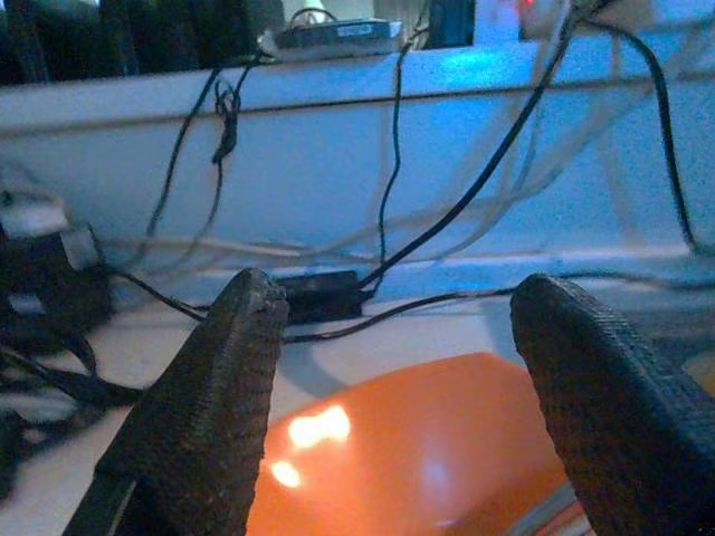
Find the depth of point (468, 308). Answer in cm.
It's 43.6 cm away.
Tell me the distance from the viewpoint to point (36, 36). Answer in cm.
45.8 cm from the camera.
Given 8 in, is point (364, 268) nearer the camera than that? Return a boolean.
False
